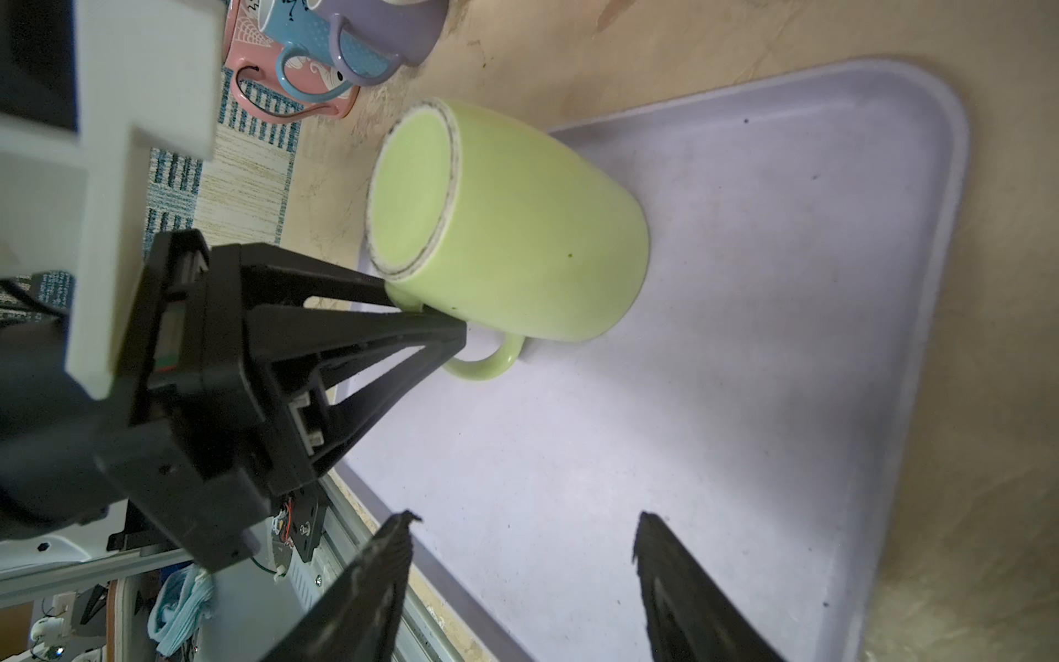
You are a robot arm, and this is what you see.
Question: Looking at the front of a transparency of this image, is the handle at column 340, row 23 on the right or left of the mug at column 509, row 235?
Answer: Left.

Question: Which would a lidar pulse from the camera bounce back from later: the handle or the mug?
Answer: The handle.

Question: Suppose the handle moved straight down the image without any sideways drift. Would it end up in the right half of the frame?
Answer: No.

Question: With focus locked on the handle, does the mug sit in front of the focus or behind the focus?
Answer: In front of the focus.

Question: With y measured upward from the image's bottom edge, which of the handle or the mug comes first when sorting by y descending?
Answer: The handle.

